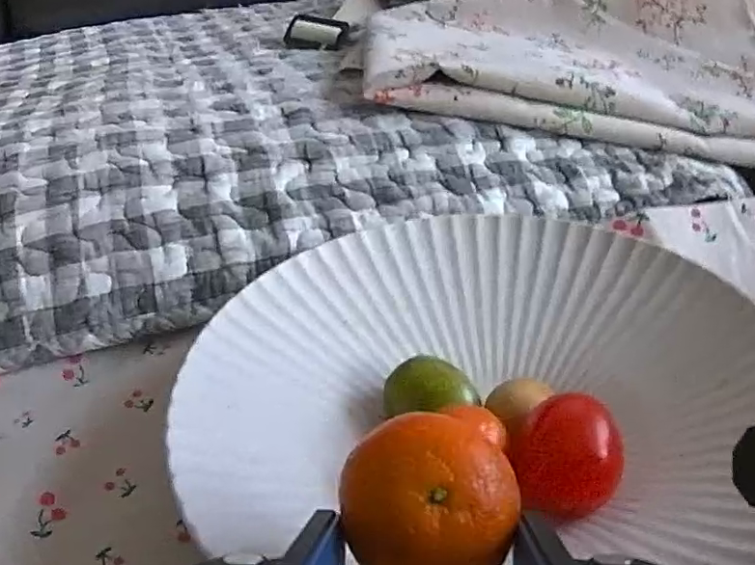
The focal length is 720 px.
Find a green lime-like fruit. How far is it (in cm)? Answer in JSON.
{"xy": [426, 383], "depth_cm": 24.4}
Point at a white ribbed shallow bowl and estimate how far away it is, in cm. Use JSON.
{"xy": [602, 313], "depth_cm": 28.5}
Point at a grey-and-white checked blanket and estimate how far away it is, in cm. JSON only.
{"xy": [2, 208], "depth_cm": 29.5}
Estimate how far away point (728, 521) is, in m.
0.197
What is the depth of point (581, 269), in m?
0.297
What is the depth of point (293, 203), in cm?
32.3
